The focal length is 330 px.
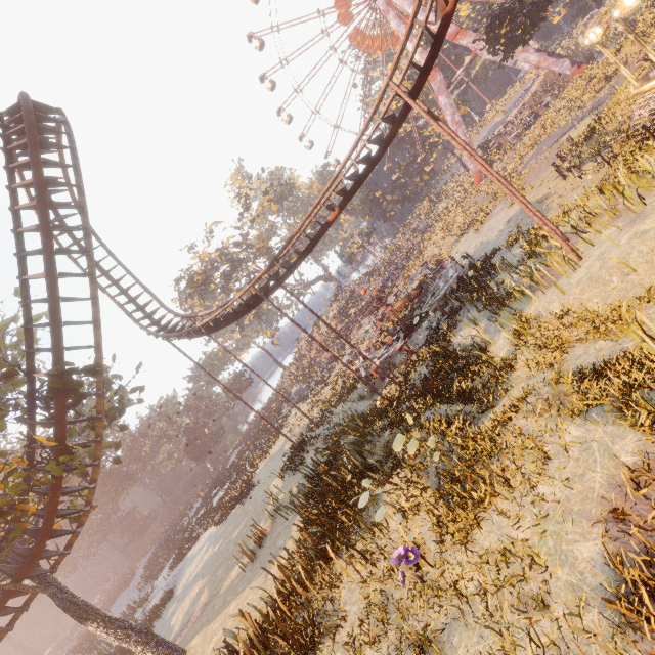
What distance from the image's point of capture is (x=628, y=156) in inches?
584

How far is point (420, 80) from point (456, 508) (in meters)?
13.8

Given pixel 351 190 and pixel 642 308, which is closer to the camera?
pixel 642 308

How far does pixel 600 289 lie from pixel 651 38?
34.9m

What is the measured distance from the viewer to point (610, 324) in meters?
8.97

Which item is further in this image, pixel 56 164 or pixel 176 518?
pixel 176 518

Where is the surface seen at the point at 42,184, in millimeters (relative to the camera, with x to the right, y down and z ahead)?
(-10260, -5139, 11789)

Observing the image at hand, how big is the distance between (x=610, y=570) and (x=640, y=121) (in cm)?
2101

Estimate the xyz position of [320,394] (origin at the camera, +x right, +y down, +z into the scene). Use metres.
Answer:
(-0.68, 6.88, 33.62)

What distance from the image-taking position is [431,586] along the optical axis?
6559mm

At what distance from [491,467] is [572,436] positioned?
1.58 metres

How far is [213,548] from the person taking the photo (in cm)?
2362

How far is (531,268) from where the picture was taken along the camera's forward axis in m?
14.1

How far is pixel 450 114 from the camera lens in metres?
44.9

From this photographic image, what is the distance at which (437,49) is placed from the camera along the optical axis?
37.1 feet

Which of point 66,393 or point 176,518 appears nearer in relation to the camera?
point 66,393

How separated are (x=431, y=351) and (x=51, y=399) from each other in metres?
16.4

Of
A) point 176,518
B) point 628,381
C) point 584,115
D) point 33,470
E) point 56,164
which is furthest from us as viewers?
point 176,518

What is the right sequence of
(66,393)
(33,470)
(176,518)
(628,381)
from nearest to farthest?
(628,381), (33,470), (66,393), (176,518)

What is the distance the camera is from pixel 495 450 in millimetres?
7348

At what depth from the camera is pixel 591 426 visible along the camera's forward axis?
19.3ft

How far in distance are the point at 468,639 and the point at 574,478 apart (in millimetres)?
3056

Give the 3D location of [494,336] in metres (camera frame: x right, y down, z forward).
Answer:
(7.32, 0.38, 14.33)
